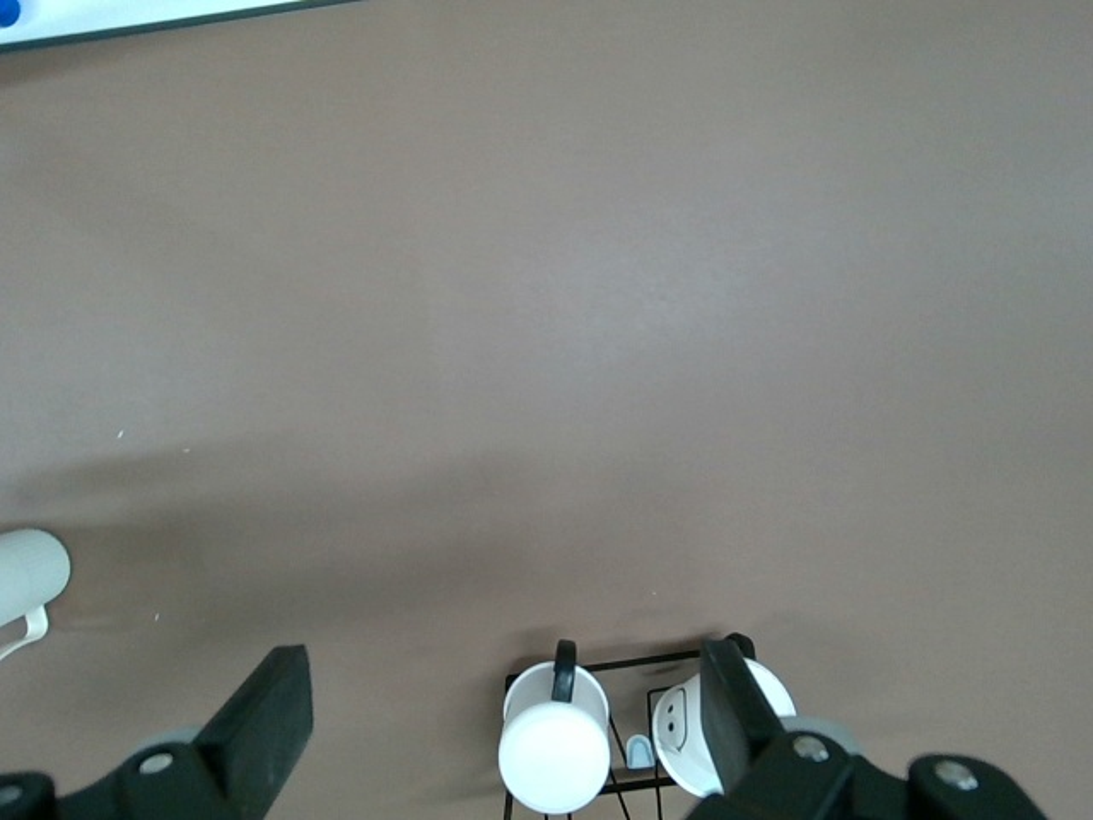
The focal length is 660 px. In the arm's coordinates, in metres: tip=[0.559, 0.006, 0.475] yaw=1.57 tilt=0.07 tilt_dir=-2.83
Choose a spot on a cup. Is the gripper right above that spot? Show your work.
Cup: pixel (552, 752)
Going straight down, the gripper lands at: (545, 448)
Error right in the image: about 0.006 m
Error up in the image: about -0.222 m
Image right, in the arm's axes = (cos(yaw), sin(yaw)) = (cos(1.57), sin(1.57)) = (0.001, 1.000)
Image up, in the arm's axes = (-sin(yaw), cos(yaw)) = (-1.000, 0.001)
Move = error right * image right + error up * image up = 0.006 * (0.001, 1.000) + (-0.222) * (-1.000, 0.001) = (0.222, 0.006) m
New position = tip + move = (0.559, 0.006) + (0.222, 0.006) = (0.781, 0.012) m
Length of the move = sqrt(0.222^2 + 0.006^2) = 0.222 m
Lined up (within 0.02 m)? 0.222 >= 0.02, so no
